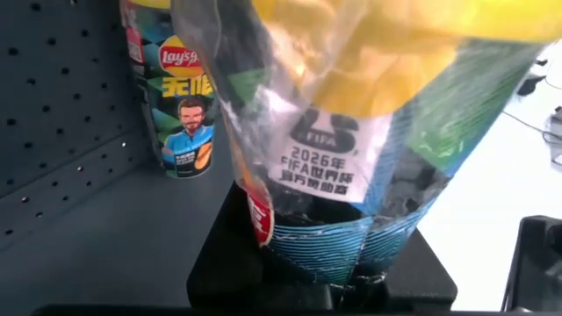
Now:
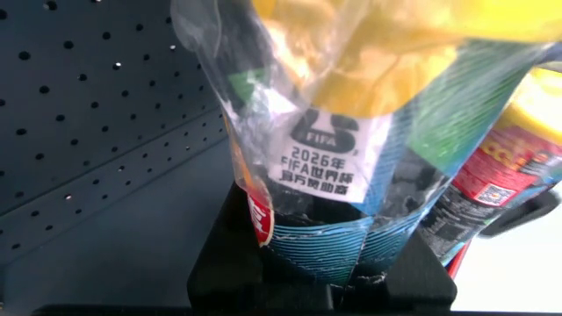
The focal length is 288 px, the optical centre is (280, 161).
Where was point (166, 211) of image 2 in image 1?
[128, 209]
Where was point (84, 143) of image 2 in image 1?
[39, 146]
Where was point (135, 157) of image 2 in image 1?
[94, 158]
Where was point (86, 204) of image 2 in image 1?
[46, 206]
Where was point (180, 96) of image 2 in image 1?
[135, 97]
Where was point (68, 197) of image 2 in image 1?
[27, 201]
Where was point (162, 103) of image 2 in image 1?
[116, 105]
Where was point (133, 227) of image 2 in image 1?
[95, 226]
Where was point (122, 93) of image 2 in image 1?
[74, 96]
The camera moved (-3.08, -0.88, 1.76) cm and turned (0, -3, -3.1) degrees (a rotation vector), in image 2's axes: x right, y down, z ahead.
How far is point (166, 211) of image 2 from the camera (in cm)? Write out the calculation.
Same point in image 1: (128, 209)
Lens distortion: small
Corrected for the turn = (128, 209) rotated by (0, 3, 3.1) degrees = (144, 200)
Shift in x = 144 - 166 = -22 px
Pixels from centre = 144 - 280 = -136 px
Depth = (focal length * move right - pixels from centre * move ahead) / shift = (288 * (-3.08) - (-136) * 1.76) / (-22) = (-887.04 - (-239.36)) / (-22) = -647.68 / (-22) = 29.4 cm
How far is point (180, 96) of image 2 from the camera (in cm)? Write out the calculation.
Same point in image 1: (135, 97)
Lens distortion: small
Corrected for the turn = (135, 97) rotated by (0, 3, 3.1) degrees = (157, 91)
Shift in x = 157 - 180 = -23 px
Pixels from centre = 157 - 280 = -123 px
Depth = (focal length * move right - pixels from centre * move ahead) / shift = (288 * (-3.08) - (-123) * 1.76) / (-23) = (-887.04 - (-216.48)) / (-23) = -670.56 / (-23) = 29.2 cm
